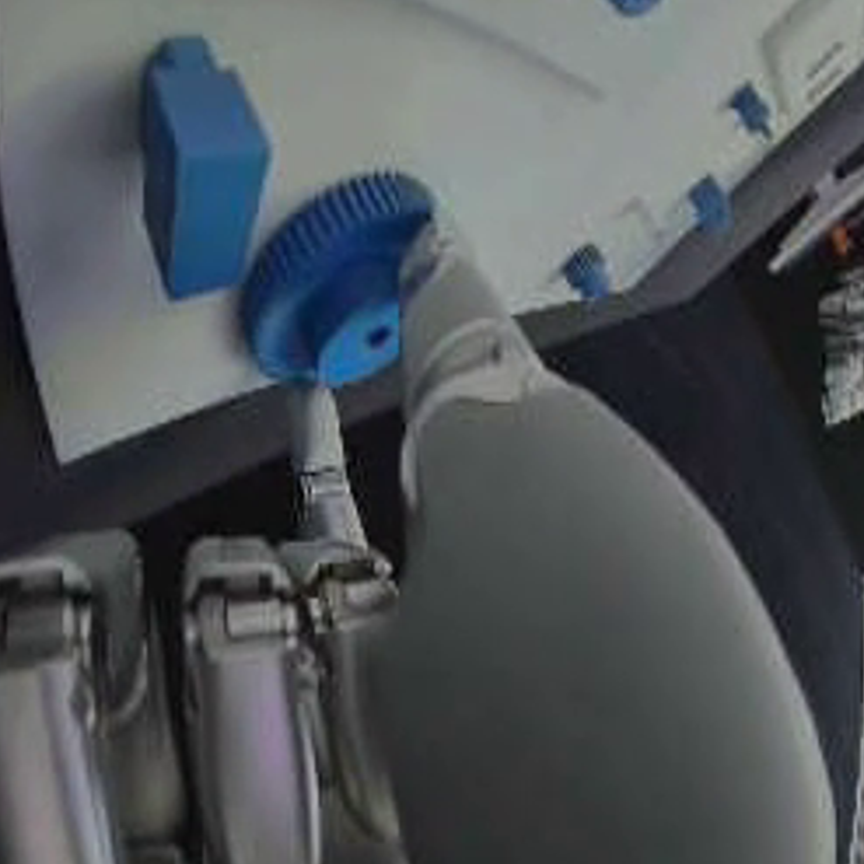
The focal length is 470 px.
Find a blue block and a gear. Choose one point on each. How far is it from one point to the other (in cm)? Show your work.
Blue block: pixel (204, 162), depth ≈ 4.5 cm
Gear: pixel (341, 281), depth ≈ 10.2 cm
Gap across the image ≈ 0.9 cm
Depth gap = 10.2 − 4.5 = 5.7 cm
Total distance = √(gap across the image² + depth gap²) = √(0.9² + 5.7²) = 5.8 cm
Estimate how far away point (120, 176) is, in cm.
6.1
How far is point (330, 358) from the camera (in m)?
0.112
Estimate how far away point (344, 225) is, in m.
0.093
